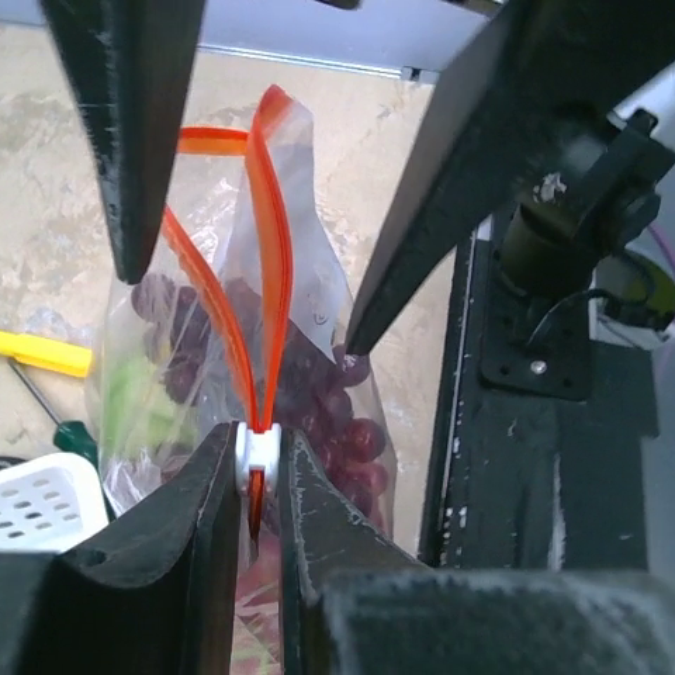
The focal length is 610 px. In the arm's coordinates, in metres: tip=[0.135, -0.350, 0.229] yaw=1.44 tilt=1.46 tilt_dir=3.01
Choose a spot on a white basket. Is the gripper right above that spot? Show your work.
White basket: pixel (28, 506)
Where the gripper would land: (262, 440)
Gap right in the picture ~ -0.132 m
Gap up in the picture ~ 0.044 m, ignoring height (the point only appears below the landing spot because of the viewpoint)
Picture right, in the arm's axes = (cos(yaw), sin(yaw)) = (cos(1.44), sin(1.44)) = (0.130, 0.991)
Picture up, in the arm's axes = (-sin(yaw), cos(yaw)) = (-0.991, 0.130)
Move = gap right * picture right + gap up * picture up = -0.132 * (0.130, 0.991) + 0.044 * (-0.991, 0.130) = (-0.061, -0.125) m
Goal = tip + move = (0.135, -0.350) + (-0.061, -0.125) = (0.074, -0.475) m
Length of the move = sqrt((-0.061)**2 + (-0.125)**2) = 0.139 m
Lined up (within 0.02 m)? 0.139 >= 0.02, so no
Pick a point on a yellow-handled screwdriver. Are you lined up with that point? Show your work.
Yellow-handled screwdriver: pixel (49, 355)
Where the gripper would land: (262, 440)
Gap right in the picture ~ -0.157 m
Gap up in the picture ~ 0.158 m
Picture right, in the arm's axes = (cos(yaw), sin(yaw)) = (cos(1.44), sin(1.44)) = (0.130, 0.991)
Picture up, in the arm's axes = (-sin(yaw), cos(yaw)) = (-0.991, 0.130)
Move = gap right * picture right + gap up * picture up = -0.157 * (0.130, 0.991) + 0.158 * (-0.991, 0.130) = (-0.177, -0.135) m
Goal = tip + move = (0.135, -0.350) + (-0.177, -0.135) = (-0.042, -0.485) m
Length of the move = sqrt((-0.177)**2 + (-0.135)**2) = 0.223 m
Lined up (within 0.02 m)? 0.223 >= 0.02, so no
